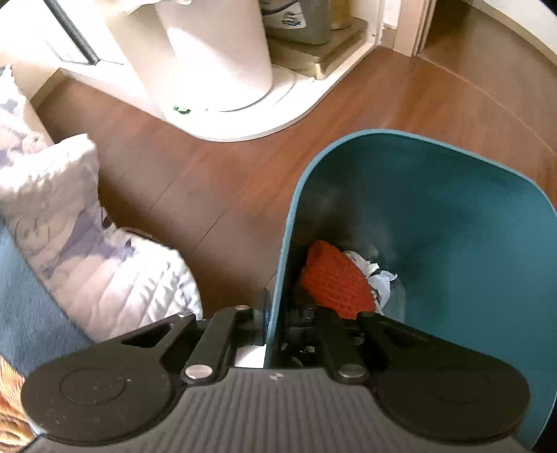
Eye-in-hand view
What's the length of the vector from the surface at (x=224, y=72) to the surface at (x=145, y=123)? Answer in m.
I'd say 0.279 m.
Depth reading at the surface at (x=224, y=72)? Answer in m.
That's 0.401 m.
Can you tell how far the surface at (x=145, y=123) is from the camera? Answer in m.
0.551 m from the camera.
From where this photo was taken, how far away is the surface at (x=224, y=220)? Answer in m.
About 0.446 m from the camera.
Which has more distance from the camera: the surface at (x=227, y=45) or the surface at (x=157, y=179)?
Probably the surface at (x=157, y=179).
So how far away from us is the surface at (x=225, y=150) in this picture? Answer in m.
About 0.488 m.
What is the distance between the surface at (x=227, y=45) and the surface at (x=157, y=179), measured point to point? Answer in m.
That's roughly 0.299 m.
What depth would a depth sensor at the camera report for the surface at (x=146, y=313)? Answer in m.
It's 0.132 m away.
